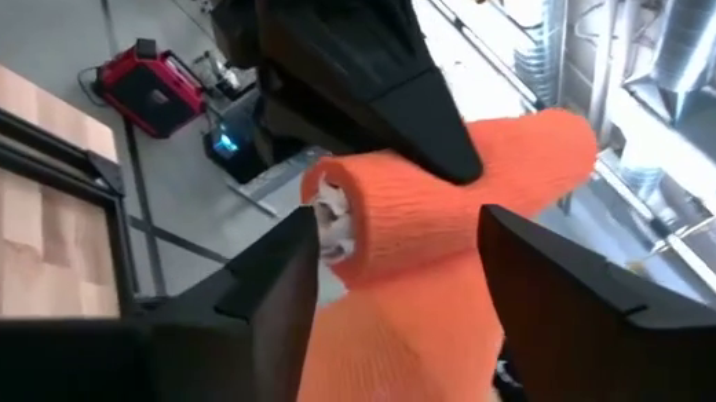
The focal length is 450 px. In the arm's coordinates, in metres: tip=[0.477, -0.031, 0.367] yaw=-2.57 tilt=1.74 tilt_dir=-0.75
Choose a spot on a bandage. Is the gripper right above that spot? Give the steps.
Bandage: at (450, 209)
Going straight down, the gripper lands at: (379, 237)
Offset right in the image ≈ 0.008 m
Offset up in the image ≈ 0.015 m
Image right, in the arm's axes = (cos(yaw), sin(yaw)) = (cos(-2.57), sin(-2.57)) = (-0.841, -0.541)
Image up, in the arm's axes = (-sin(yaw), cos(yaw)) = (0.541, -0.841)
Move = offset right × image right + offset up × image up = 0.008 × (-0.841, -0.541) + 0.015 × (0.541, -0.841) = (0.001, -0.017) m
Target = tip + move = (0.477, -0.031) + (0.001, -0.017) = (0.478, -0.048) m
Length of the move = √(0.001² + (-0.017)²) = 0.017 m
Lined up (within 0.02 m)? 0.017 < 0.02, so yes
